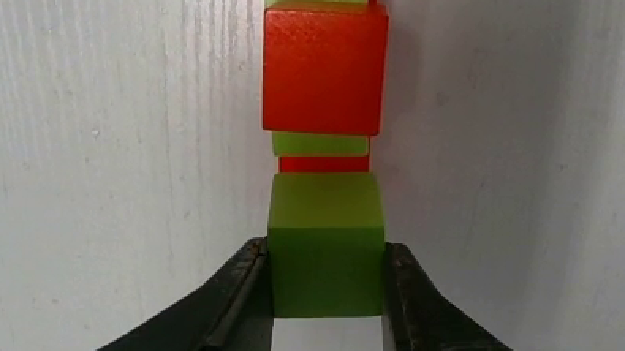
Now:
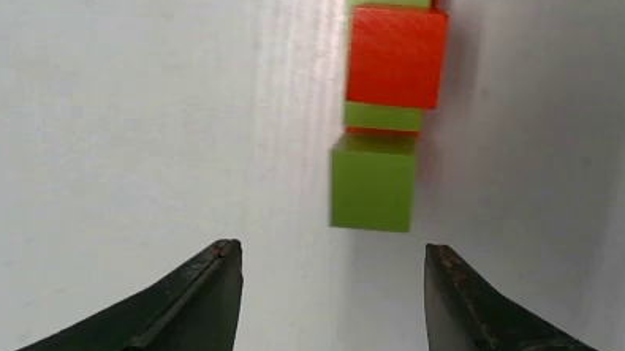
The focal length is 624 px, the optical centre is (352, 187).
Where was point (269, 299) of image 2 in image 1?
hidden
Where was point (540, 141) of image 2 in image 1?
[507, 148]
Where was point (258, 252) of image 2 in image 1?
hidden
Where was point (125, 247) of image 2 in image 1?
[32, 307]
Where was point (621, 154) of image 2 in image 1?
[598, 155]
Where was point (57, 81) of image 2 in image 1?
out of view
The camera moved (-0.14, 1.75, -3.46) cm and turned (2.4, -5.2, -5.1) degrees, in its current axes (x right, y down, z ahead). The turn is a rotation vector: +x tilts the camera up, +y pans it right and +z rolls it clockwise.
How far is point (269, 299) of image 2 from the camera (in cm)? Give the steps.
Same point in image 1: hidden, so can't triangulate
Depth by eye ≈ 25.9 cm
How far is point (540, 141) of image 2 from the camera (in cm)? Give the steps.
Same point in image 1: (507, 148)
Lens distortion: small
Without the rotation = (507, 148) rotated by (-2.4, 5.2, 5.1) degrees = (570, 190)
Disparity in y = 190 - 141 = 49 px
Pixels from centre = 190 - 187 = 3 px
Depth = (focal length × move down - pixels from centre × move ahead) / disparity = (624 × 1.75 - 3 × (-3.46)) / 49 = (1092 - (-10.38)) / 49 = 1102.38 / 49 = 22.5 cm
